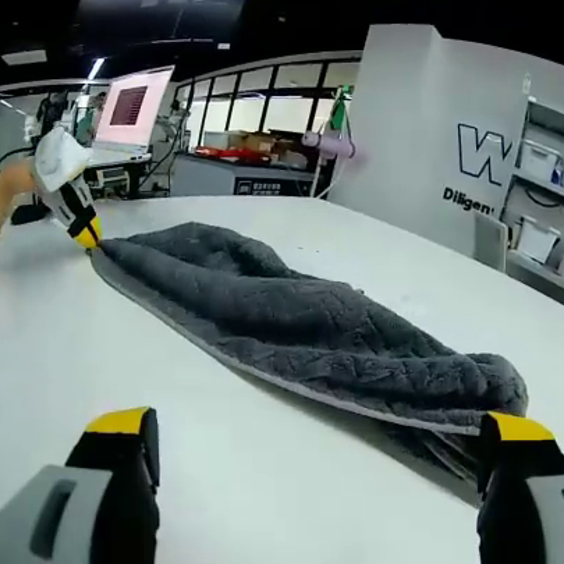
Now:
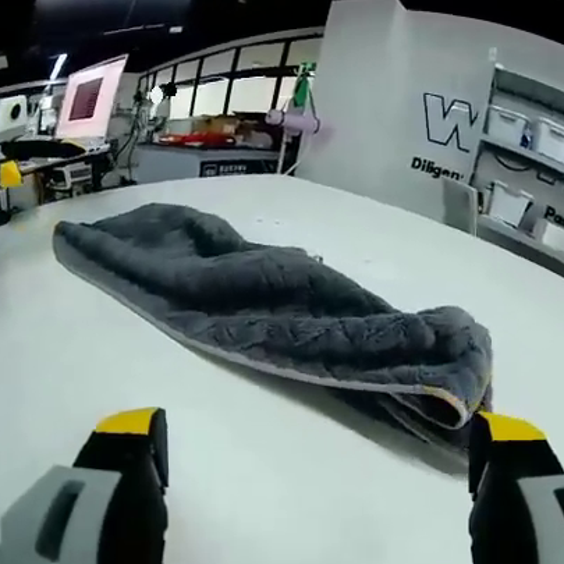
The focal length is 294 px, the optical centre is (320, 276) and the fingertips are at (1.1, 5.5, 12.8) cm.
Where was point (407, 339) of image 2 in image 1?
[463, 385]
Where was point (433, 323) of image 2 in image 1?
[487, 373]
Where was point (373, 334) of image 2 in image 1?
[434, 380]
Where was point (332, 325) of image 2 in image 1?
[396, 367]
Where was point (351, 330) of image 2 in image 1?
[414, 375]
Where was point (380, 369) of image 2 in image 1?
[436, 410]
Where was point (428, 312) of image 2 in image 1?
[479, 360]
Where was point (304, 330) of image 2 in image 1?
[370, 371]
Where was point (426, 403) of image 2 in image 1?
[466, 442]
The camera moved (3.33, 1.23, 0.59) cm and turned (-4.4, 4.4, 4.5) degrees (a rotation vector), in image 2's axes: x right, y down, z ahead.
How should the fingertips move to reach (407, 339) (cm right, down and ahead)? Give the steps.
Match in image 1: (463, 385)
Lens distortion: too large to triangulate
Estimated depth ~ 18.3 cm
Right of the camera ~ 5.7 cm
Down from the camera ~ 4.1 cm
From the fingertips = (right, down, depth) - fingertips = (5.7, 4.1, 18.3) - (1.1, 5.5, 12.8) = (4.6, -1.4, 5.5) cm
Would the fingertips close on that exact spot? no
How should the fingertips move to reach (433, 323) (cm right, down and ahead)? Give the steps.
Match in image 1: (487, 373)
Lens distortion: too large to triangulate
Estimated depth ~ 18.6 cm
Right of the camera ~ 7.7 cm
Down from the camera ~ 3.2 cm
From the fingertips = (right, down, depth) - fingertips = (7.7, 3.2, 18.6) - (1.1, 5.5, 12.8) = (6.6, -2.3, 5.8) cm
Would the fingertips close on that exact spot? no
